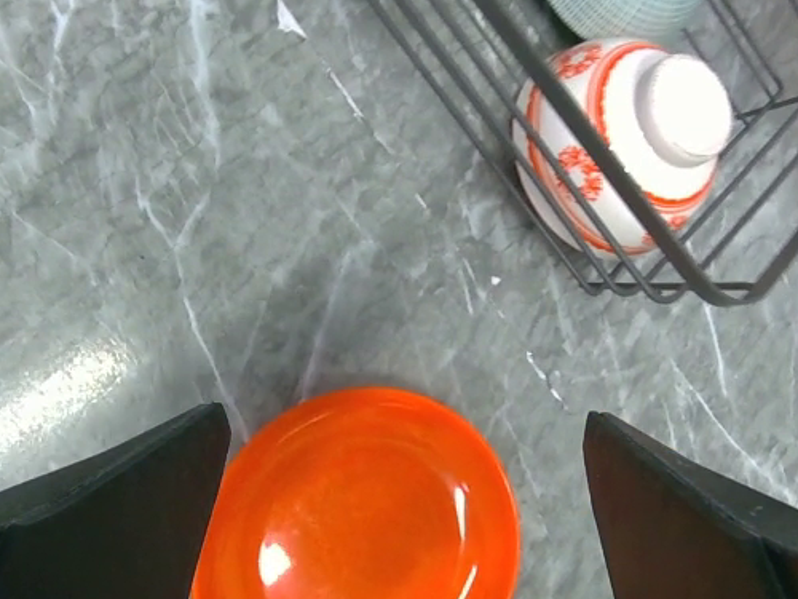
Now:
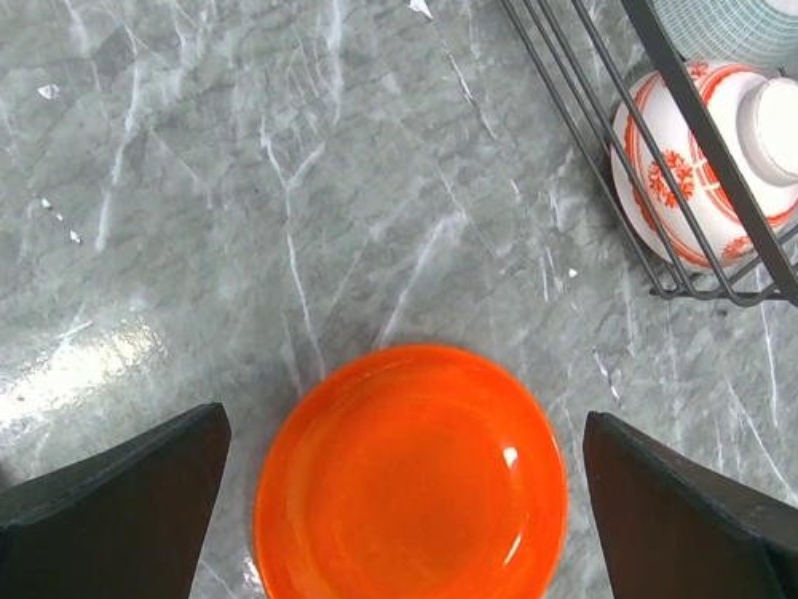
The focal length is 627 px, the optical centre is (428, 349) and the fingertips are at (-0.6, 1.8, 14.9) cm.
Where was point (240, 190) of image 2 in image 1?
[124, 260]
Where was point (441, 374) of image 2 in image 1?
[370, 417]
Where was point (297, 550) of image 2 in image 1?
out of view
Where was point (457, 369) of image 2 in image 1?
[386, 409]
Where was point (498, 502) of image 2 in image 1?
[448, 531]
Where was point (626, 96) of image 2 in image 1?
[522, 90]
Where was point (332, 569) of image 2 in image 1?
out of view
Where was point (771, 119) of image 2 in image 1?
[668, 102]
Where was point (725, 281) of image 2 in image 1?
[643, 278]
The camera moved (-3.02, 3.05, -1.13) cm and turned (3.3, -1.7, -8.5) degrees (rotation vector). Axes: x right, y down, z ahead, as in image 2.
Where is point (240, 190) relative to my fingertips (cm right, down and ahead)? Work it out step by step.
Match in image 1: (124, 260)
Lens distortion: small
With the camera's turn undone = (124, 260) rotated by (-3.3, 1.7, 8.5) degrees = (162, 256)
Disparity in x = 162 - 240 = -78 px
Pixels from centre = 162 - 428 = -266 px
Depth = (focal length * move right - pixels from centre * move ahead) / disparity = (627 * (-3.02) - (-266) * (-1.13)) / (-78) = (-1893.54 - 300.58) / (-78) = -2194.12 / (-78) = 28.1 cm
Right of the camera = (x - centre x) * depth / focal length = (240 - 428) * 28.1 / 627 = -8.4 cm
Down from the camera = (y - centre y) * depth / focal length = (190 - 349) * 28.1 / 627 = -7.1 cm
From the fingertips = (right, down, depth) - fingertips = (-8.4, -7.1, 28.1) - (-0.6, 1.8, 14.9) = (-7.8, -8.9, 13.2) cm
Between the fingers? no
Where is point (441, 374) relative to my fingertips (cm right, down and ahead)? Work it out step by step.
Match in image 1: (370, 417)
Lens distortion: small
With the camera's turn undone = (370, 417) rotated by (-3.3, 1.7, 8.5) degrees = (376, 445)
Disparity in y = 445 - 374 = 71 px
Pixels from centre = 445 - 349 = 96 px
Depth = (focal length * move down - pixels from centre * move ahead) / disparity = (627 * 3.05 - 96 * (-1.13)) / 71 = (1912.35 - (-108.48)) / 71 = 2020.83 / 71 = 28.5 cm
Right of the camera = (x - centre x) * depth / focal length = (441 - 428) * 28.5 / 627 = 0.6 cm
Down from the camera = (y - centre y) * depth / focal length = (374 - 349) * 28.5 / 627 = 1.1 cm
From the fingertips = (right, down, depth) - fingertips = (0.6, 1.1, 28.5) - (-0.6, 1.8, 14.9) = (1.2, -0.7, 13.6) cm
Between the fingers? no
